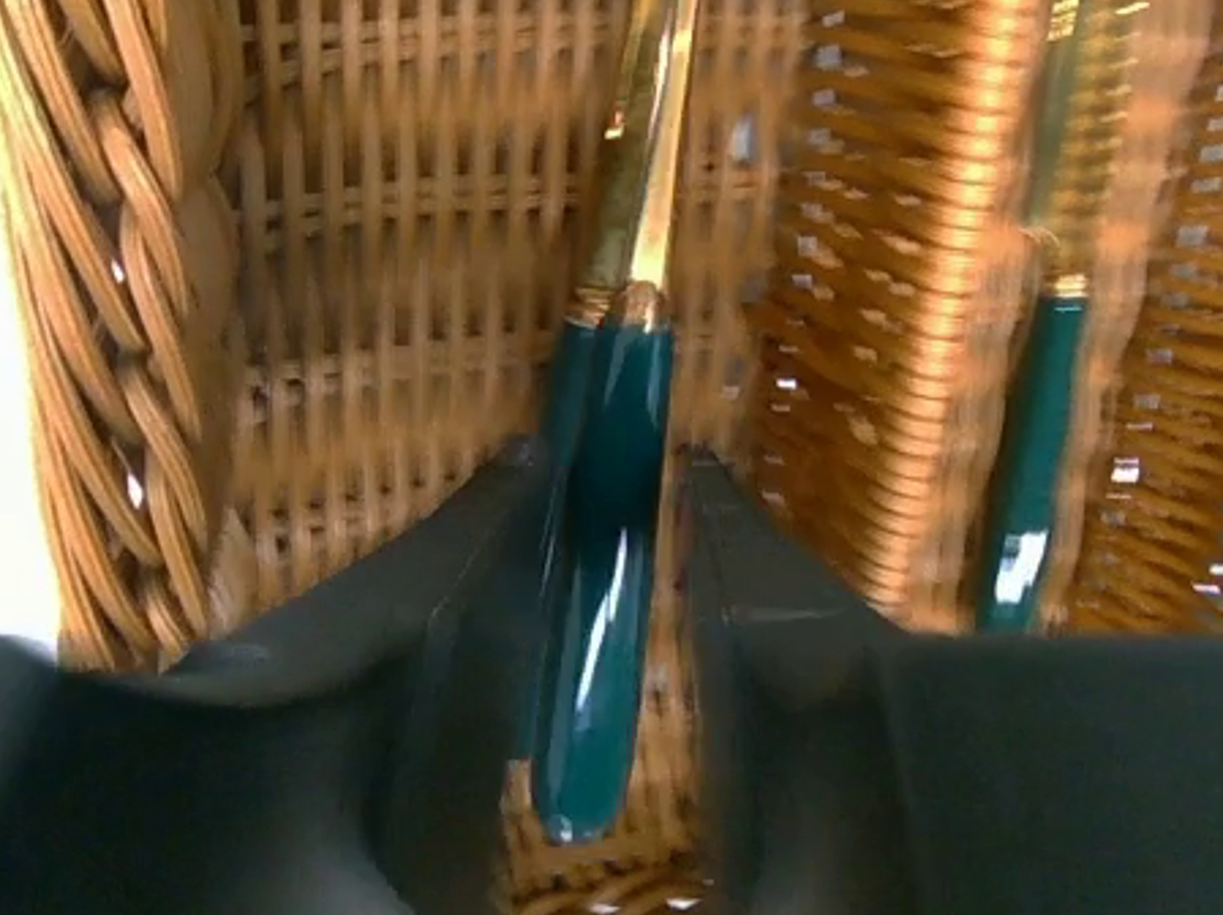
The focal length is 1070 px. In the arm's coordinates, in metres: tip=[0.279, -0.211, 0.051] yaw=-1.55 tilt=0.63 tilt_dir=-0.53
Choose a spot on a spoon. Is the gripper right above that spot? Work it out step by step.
Spoon: pixel (644, 202)
Spot straight below the gripper: (602, 461)
Offset right in the image ~ 0.010 m
Offset up in the image ~ 0.034 m
Image right, in the arm's axes = (cos(yaw), sin(yaw)) = (cos(-1.55), sin(-1.55)) = (0.021, -1.000)
Image up, in the arm's axes = (-sin(yaw), cos(yaw)) = (1.000, 0.021)
Move = offset right * image right + offset up * image up = 0.010 * (0.021, -1.000) + 0.034 * (1.000, 0.021) = (0.034, -0.009) m
Goal = tip + move = (0.279, -0.211) + (0.034, -0.009) = (0.313, -0.220) m
Distance to move = sqrt(0.034**2 + (-0.009)**2) = 0.035 m
Lined up (within 0.02 m)? 0.035 >= 0.02, so no
